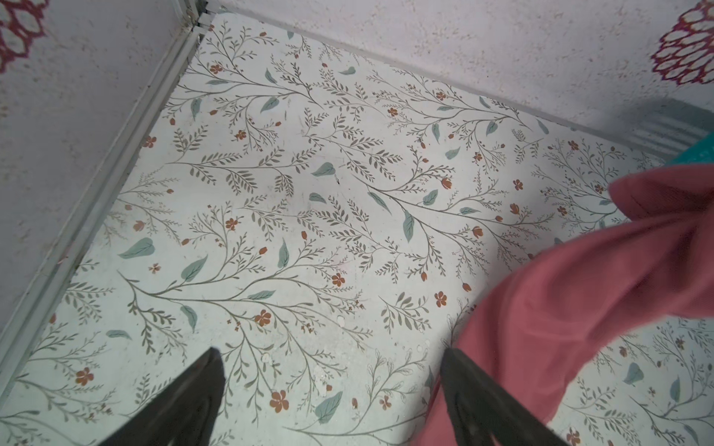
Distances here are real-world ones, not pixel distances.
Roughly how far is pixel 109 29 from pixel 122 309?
31.5 centimetres

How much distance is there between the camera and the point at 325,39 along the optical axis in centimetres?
41.0

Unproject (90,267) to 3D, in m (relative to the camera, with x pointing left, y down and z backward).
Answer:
(0.253, 0.045, -0.256)

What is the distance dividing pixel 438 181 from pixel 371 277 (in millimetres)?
164

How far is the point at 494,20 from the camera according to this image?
356mm

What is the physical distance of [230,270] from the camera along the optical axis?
0.28 metres

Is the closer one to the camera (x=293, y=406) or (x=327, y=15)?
(x=293, y=406)

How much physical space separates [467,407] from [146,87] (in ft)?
1.64

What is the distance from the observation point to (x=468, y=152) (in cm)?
37.7

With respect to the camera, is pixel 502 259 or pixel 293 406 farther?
pixel 502 259

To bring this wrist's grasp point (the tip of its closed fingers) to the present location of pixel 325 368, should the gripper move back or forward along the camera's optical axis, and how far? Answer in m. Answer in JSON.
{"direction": "forward", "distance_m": 0.168}

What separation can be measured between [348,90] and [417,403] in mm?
390

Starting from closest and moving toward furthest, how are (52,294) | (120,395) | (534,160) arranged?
(120,395) → (52,294) → (534,160)

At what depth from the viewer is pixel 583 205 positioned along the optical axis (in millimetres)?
381

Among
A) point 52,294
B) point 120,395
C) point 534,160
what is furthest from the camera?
point 534,160

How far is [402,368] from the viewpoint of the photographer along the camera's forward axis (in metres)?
0.27

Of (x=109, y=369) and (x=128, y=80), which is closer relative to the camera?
(x=109, y=369)

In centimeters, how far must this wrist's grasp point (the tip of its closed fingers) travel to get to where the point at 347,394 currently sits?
20.2

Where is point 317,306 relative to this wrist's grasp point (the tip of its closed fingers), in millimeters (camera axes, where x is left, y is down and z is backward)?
(22, 39, -185)

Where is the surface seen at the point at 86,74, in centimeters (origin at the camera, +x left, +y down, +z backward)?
(29.1, -16.1, -29.0)

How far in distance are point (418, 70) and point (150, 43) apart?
417mm

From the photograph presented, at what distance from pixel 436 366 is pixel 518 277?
13.0 centimetres

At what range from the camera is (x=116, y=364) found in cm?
23.6

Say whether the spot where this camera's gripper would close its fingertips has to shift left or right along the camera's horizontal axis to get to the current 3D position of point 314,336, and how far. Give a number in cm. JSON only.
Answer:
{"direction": "left", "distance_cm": 2.4}

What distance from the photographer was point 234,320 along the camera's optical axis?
0.26 m

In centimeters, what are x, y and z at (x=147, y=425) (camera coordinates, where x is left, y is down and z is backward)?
(4.6, 4.7, -6.1)

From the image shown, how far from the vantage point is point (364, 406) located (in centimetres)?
25.7
